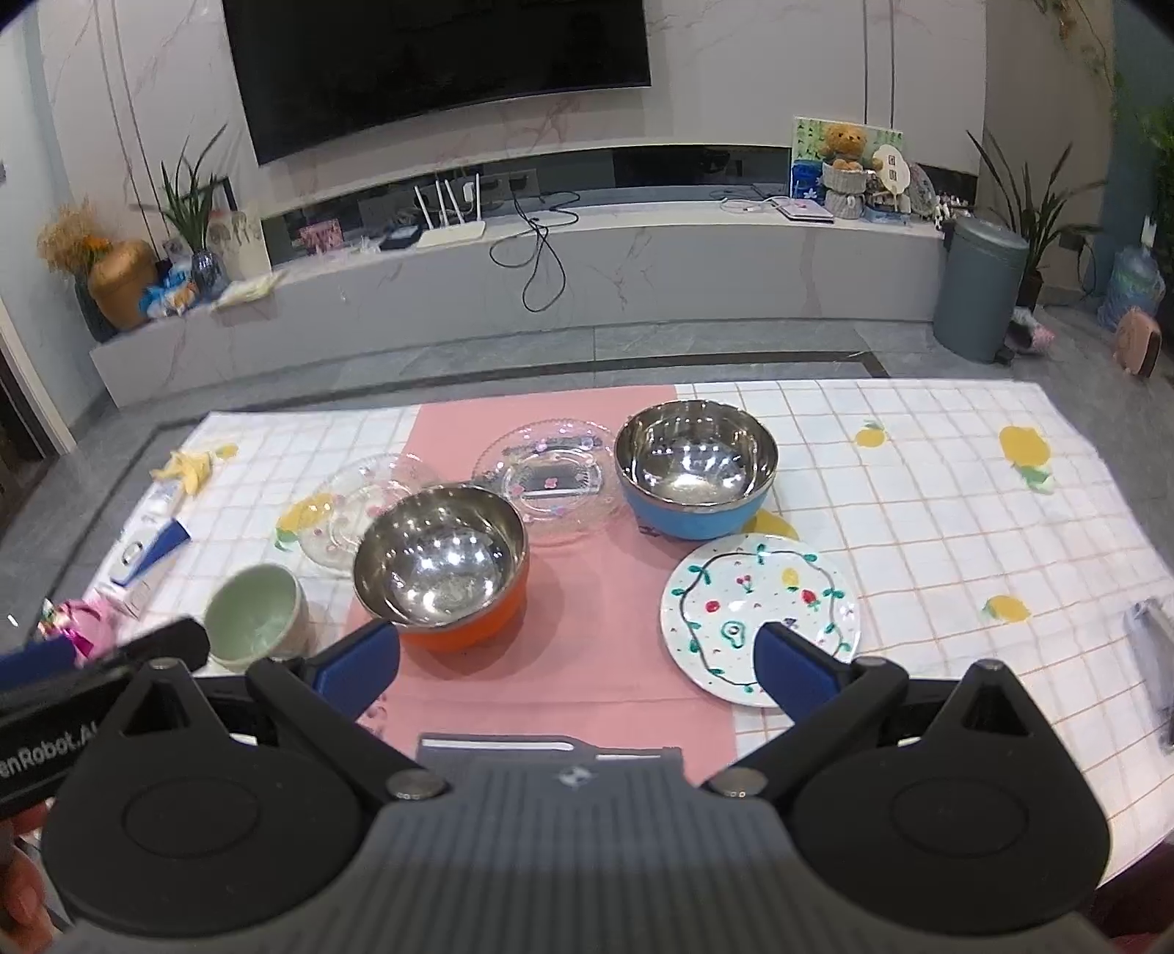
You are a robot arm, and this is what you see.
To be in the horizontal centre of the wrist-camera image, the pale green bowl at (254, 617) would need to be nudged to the right.
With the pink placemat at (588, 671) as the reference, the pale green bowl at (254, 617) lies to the left in the picture.
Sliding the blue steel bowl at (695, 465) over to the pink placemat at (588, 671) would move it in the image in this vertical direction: down.
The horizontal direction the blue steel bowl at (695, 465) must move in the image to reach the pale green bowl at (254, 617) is left.
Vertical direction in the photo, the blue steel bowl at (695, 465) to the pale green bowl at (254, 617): down.
